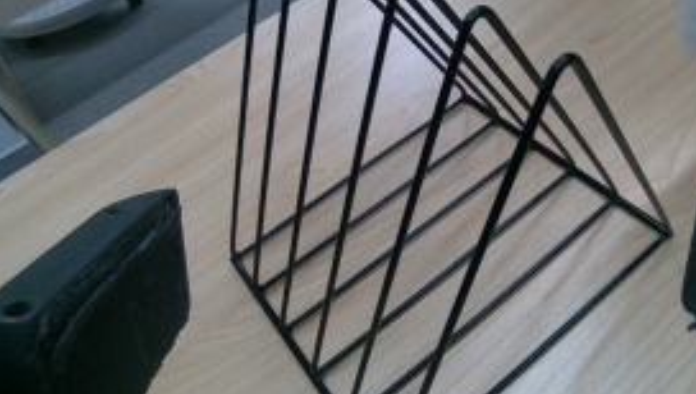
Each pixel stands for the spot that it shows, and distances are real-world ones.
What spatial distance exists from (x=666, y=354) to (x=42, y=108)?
65.11 inches

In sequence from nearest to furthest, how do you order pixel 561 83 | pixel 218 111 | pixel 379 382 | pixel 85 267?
pixel 85 267 → pixel 379 382 → pixel 561 83 → pixel 218 111

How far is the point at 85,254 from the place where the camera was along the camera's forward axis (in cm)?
7.1

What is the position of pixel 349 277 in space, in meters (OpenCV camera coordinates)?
(0.001, 0.045, 0.312)

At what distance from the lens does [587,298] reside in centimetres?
27.5

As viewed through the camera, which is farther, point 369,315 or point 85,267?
point 369,315

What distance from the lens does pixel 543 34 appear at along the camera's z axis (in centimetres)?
39.9

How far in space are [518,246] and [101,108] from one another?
1420 millimetres

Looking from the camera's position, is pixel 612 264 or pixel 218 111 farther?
pixel 218 111

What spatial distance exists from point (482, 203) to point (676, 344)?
121 millimetres

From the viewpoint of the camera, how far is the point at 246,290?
0.324 m

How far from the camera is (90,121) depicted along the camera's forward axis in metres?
1.460

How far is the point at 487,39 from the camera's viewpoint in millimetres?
409

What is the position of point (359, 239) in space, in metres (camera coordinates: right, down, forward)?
(0.007, 0.024, 0.326)

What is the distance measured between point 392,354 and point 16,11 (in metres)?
1.281

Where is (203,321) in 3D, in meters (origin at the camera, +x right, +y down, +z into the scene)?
(-0.081, 0.070, 0.318)

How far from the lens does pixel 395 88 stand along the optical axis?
1.306 ft

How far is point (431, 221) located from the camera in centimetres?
31.9

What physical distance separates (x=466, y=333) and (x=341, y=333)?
0.213 ft

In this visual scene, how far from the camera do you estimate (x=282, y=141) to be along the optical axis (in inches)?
15.44

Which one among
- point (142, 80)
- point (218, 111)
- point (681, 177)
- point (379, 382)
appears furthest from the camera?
point (142, 80)

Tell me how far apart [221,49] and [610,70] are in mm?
312

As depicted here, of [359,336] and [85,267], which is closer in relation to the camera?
[85,267]
